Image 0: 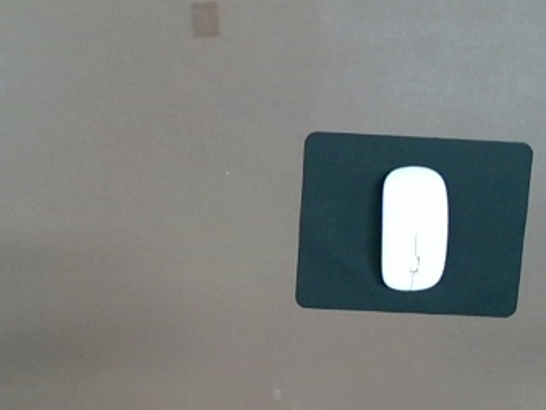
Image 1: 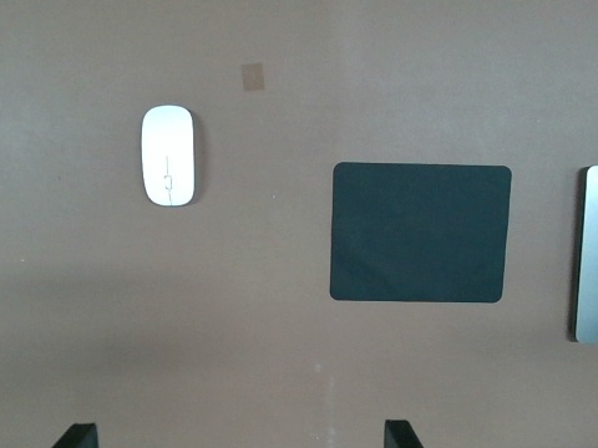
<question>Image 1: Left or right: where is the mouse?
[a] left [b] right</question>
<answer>a</answer>
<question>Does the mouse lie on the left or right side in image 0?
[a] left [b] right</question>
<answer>b</answer>
